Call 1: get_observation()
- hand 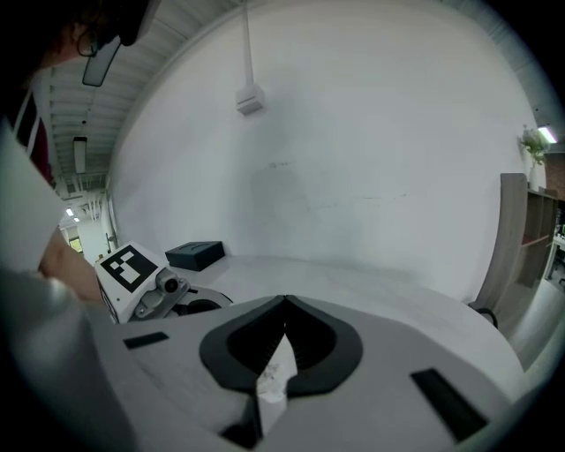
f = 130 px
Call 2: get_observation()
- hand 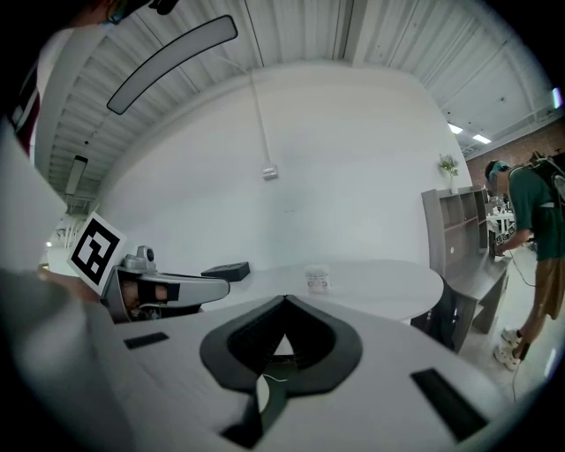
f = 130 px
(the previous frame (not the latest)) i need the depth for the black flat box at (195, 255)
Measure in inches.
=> 16.6
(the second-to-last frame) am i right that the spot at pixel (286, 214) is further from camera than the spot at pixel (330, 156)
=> Yes
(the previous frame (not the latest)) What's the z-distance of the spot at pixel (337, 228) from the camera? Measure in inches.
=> 15.4
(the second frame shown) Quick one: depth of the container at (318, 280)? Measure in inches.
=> 14.3
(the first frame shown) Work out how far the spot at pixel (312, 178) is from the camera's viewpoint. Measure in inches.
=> 15.0
